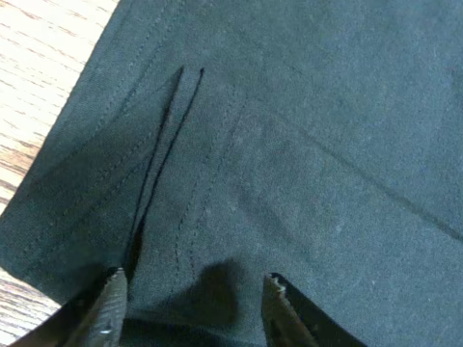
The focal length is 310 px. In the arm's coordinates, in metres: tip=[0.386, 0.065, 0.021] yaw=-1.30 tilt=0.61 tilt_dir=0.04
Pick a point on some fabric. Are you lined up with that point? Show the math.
Fabric: pixel (276, 139)
Where the gripper would land if it went straight down: (184, 272)
Offset right in the image ~ 0.039 m
Offset up in the image ~ 0.055 m
Image right, in the arm's axes = (cos(yaw), sin(yaw)) = (cos(-1.30), sin(-1.30)) = (0.267, -0.964)
Image up, in the arm's axes = (-sin(yaw), cos(yaw)) = (0.964, 0.267)
Move = offset right * image right + offset up * image up = 0.039 * (0.267, -0.964) + 0.055 * (0.964, 0.267) = (0.063, -0.023) m
New position = tip + move = (0.386, 0.065) + (0.063, -0.023) = (0.449, 0.042) m
Length of the move = sqrt(0.063**2 + (-0.023)**2) = 0.067 m
Lined up (within 0.02 m)? 0.067 >= 0.02, so no
